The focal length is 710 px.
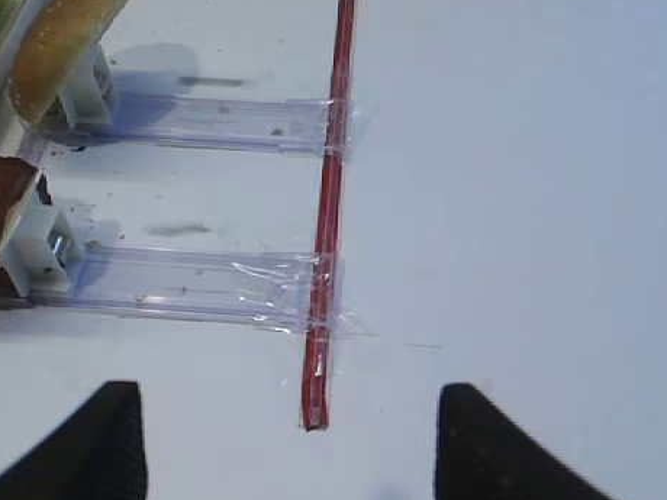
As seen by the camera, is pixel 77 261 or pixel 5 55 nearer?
pixel 77 261

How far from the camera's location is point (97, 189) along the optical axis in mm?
369

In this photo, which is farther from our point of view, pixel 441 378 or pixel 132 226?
pixel 132 226

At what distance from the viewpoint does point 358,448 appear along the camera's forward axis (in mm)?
293

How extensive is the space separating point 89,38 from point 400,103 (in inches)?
6.95

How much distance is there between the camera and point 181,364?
0.31 meters

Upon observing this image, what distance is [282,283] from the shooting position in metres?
0.34

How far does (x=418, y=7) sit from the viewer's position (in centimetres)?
46.7

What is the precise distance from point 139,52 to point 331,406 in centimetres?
25.9

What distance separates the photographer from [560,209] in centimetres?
37.0

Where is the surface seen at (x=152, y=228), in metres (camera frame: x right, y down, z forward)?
(-0.092, -0.011, 0.355)

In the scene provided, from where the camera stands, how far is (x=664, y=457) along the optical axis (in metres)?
0.30

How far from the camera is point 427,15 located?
462 millimetres

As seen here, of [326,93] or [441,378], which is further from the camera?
[326,93]

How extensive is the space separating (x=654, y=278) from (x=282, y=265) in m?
0.18

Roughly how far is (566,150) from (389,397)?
0.18 metres

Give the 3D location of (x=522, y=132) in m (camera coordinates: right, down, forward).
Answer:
(0.105, -0.065, 0.401)
